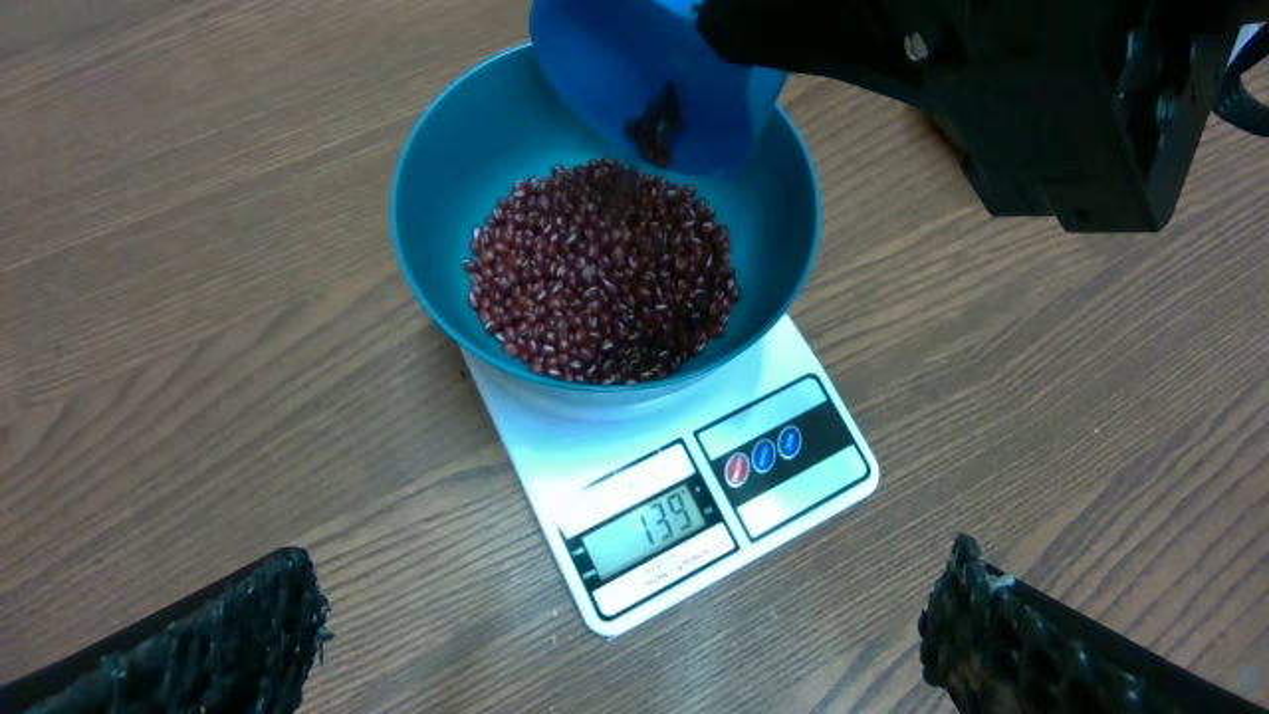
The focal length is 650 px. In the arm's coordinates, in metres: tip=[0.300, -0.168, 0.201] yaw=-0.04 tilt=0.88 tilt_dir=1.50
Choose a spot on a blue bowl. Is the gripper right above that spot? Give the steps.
Blue bowl: at (500, 129)
Spot straight below the gripper: (612, 627)
Gap right in the picture ~ -0.058 m
Gap up in the picture ~ 0.207 m
Picture right, in the arm's axes = (cos(yaw), sin(yaw)) = (cos(-0.04), sin(-0.04)) = (0.999, -0.040)
Picture up, in the arm's axes = (-sin(yaw), cos(yaw)) = (0.040, 0.999)
Move = gap right * picture right + gap up * picture up = -0.058 * (0.999, -0.040) + 0.207 * (0.040, 0.999) = (-0.050, 0.209) m
New position = tip + move = (0.300, -0.168) + (-0.050, 0.209) = (0.250, 0.041) m
Distance to move = sqrt((-0.050)**2 + 0.209**2) = 0.215 m
Lined up (within 0.02 m)? 0.215 >= 0.02, so no
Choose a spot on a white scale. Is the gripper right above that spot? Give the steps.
White scale: at (681, 476)
Spot straight below the gripper: (612, 627)
Gap right in the picture ~ 0.028 m
Gap up in the picture ~ 0.063 m
Picture right, in the arm's axes = (cos(yaw), sin(yaw)) = (cos(-0.04), sin(-0.04)) = (0.999, -0.040)
Picture up, in the arm's axes = (-sin(yaw), cos(yaw)) = (0.040, 0.999)
Move = gap right * picture right + gap up * picture up = 0.028 * (0.999, -0.040) + 0.063 * (0.040, 0.999) = (0.030, 0.062) m
New position = tip + move = (0.300, -0.168) + (0.030, 0.062) = (0.330, -0.106) m
Distance to move = sqrt(0.030**2 + 0.062**2) = 0.069 m
Lined up (within 0.02 m)? 0.069 >= 0.02, so no
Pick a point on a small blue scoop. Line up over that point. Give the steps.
Small blue scoop: at (623, 48)
Spot straight below the gripper: (612, 627)
Gap right in the picture ~ -0.003 m
Gap up in the picture ~ 0.173 m
Picture right, in the arm's axes = (cos(yaw), sin(yaw)) = (cos(-0.04), sin(-0.04)) = (0.999, -0.040)
Picture up, in the arm's axes = (-sin(yaw), cos(yaw)) = (0.040, 0.999)
Move = gap right * picture right + gap up * picture up = -0.003 * (0.999, -0.040) + 0.173 * (0.040, 0.999) = (0.004, 0.173) m
New position = tip + move = (0.300, -0.168) + (0.004, 0.173) = (0.304, 0.005) m
Distance to move = sqrt(0.004**2 + 0.173**2) = 0.173 m
Lined up already (within 0.02 m)? 0.173 >= 0.02, so no
